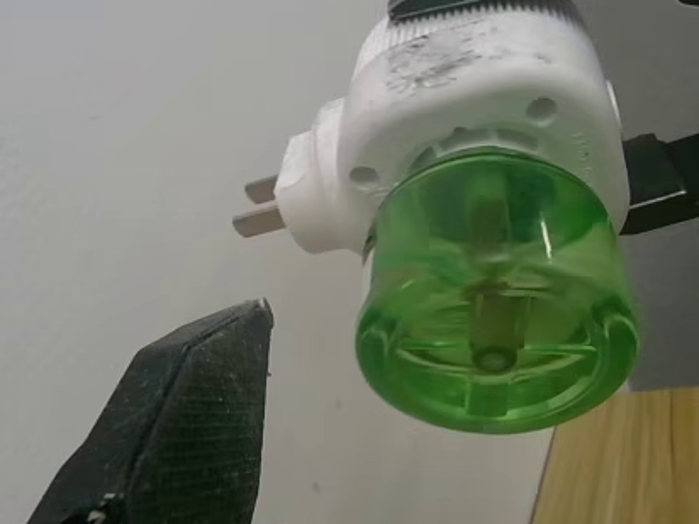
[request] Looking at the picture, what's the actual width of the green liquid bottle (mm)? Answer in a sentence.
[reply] The real width of the green liquid bottle is roughly 39 mm.
